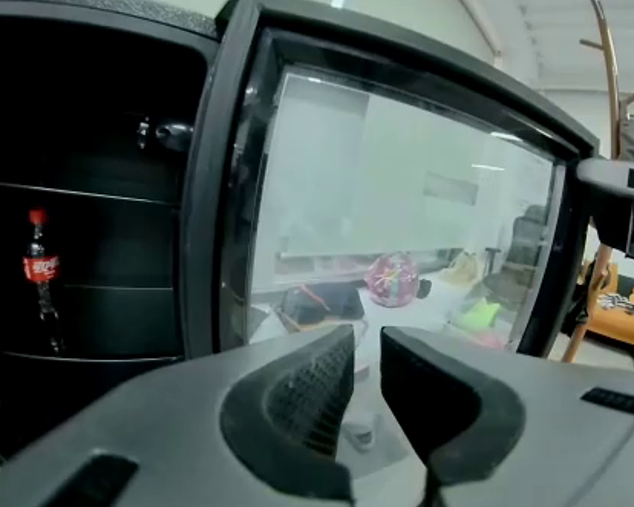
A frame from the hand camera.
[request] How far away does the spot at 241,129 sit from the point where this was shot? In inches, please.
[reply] 5.6 in
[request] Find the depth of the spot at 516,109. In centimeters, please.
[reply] 12.2 cm
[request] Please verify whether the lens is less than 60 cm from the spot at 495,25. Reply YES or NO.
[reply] NO
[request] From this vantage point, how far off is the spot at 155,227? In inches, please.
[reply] 16.7 in
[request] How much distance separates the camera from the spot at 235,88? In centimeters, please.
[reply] 12.8 cm
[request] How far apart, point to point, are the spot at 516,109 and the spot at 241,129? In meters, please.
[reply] 0.220 m
